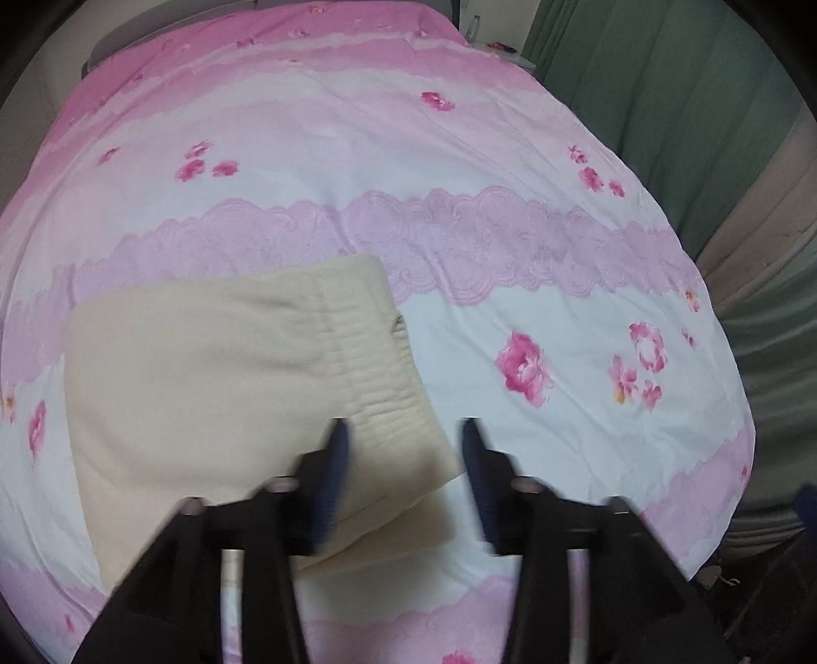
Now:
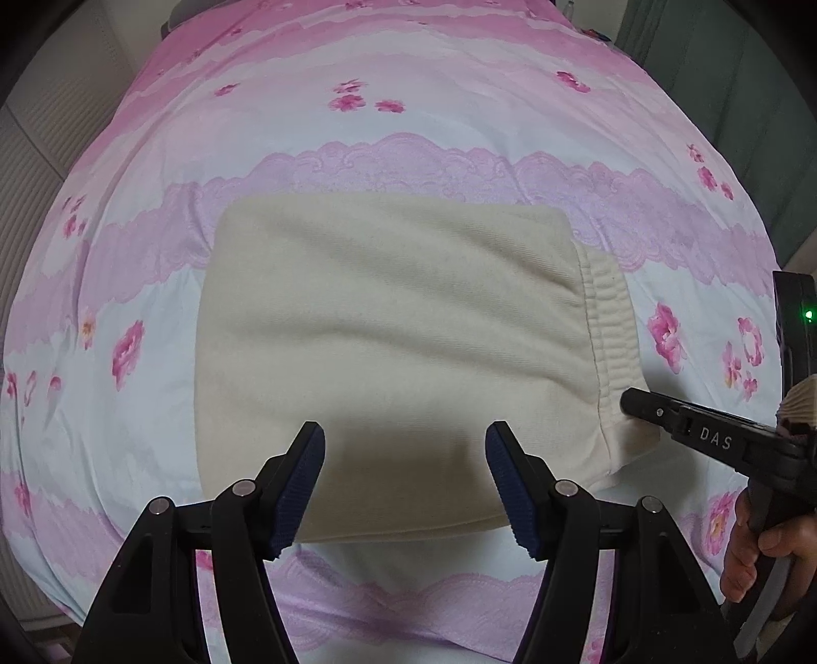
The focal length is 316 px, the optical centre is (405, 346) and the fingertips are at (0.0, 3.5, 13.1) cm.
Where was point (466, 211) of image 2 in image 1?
[235, 289]
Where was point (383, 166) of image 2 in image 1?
[206, 240]
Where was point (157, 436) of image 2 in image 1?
[66, 503]
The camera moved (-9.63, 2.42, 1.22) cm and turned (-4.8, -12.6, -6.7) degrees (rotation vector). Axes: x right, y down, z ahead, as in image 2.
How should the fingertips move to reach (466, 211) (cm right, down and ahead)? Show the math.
Same point in image 1: (235, 289)
Lens distortion: too large to triangulate
Estimated depth ≈ 18.8 cm
Right of the camera ≈ 4.0 cm
Down from the camera ≈ -8.7 cm
Offset = (right, down, depth) - fingertips = (4.0, -8.7, 18.8) - (0.0, 3.5, 13.1) = (4.0, -12.2, 5.7) cm
Between the fingers? no
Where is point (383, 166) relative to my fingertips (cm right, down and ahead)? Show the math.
Same point in image 1: (206, 240)
Lens distortion: too large to triangulate
Estimated depth ≈ 25.5 cm
Right of the camera ≈ -2.1 cm
Down from the camera ≈ -16.5 cm
Offset = (right, down, depth) - fingertips = (-2.1, -16.5, 25.5) - (0.0, 3.5, 13.1) = (-2.1, -20.0, 12.4) cm
Between the fingers? no
